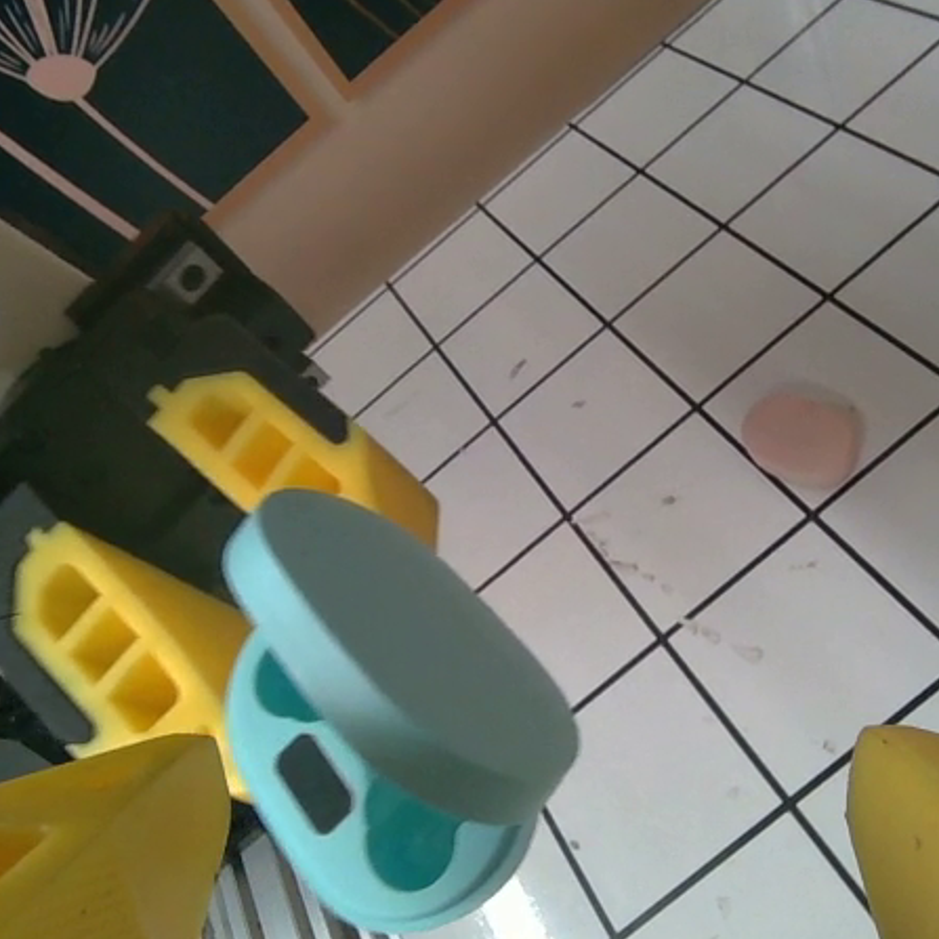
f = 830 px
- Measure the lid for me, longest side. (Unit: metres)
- 0.054 metres
